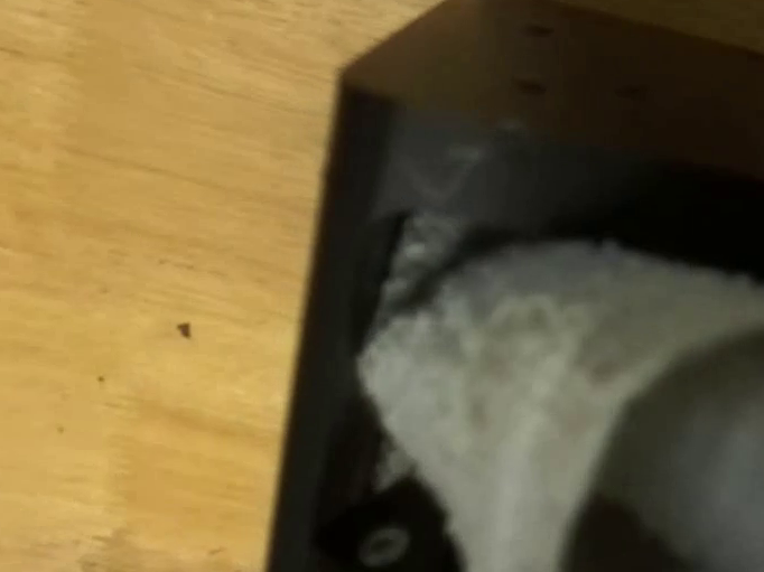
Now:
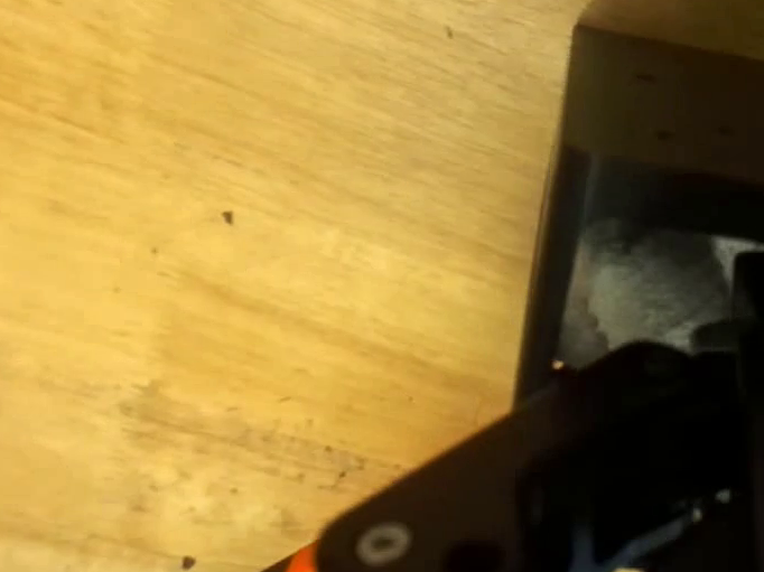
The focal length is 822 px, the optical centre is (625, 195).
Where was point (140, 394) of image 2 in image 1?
[103, 547]
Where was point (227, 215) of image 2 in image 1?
[184, 328]
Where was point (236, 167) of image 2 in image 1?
[189, 270]
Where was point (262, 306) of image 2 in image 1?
[239, 429]
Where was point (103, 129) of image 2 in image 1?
[23, 243]
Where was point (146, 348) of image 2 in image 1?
[106, 494]
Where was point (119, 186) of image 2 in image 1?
[50, 308]
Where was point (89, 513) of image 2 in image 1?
out of view
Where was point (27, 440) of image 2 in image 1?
out of view
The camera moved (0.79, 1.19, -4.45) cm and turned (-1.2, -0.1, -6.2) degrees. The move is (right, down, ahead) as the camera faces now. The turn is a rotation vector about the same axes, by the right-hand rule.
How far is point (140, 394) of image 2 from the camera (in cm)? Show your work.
Same point in image 1: (103, 547)
Lens distortion: small
Corrected for the turn = (103, 547) rotated by (1.2, 0.1, 6.2) degrees = (75, 469)
Shift in y = 469 - 394 = 75 px
Pixels from centre = 469 - 195 = 274 px
Depth = (focal length * move down - pixels from centre * move ahead) / shift = (822 * 1.19 - 274 * (-4.45)) / 75 = (978.18 - (-1219.3)) / 75 = 2197.48 / 75 = 29.3 cm
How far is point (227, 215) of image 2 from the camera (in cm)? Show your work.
Same point in image 1: (184, 328)
Lens distortion: small
Corrected for the turn = (184, 328) rotated by (1.2, 0.1, 6.2) degrees = (176, 262)
Shift in x = 176 - 227 = -51 px
Pixels from centre = 176 - 625 = -449 px
Depth = (focal length * move right - pixels from centre * move ahead) / shift = (822 * 0.79 - (-449) * (-4.45)) / (-51) = (649.38 - 1998.05) / (-51) = -1348.67 / (-51) = 26.4 cm
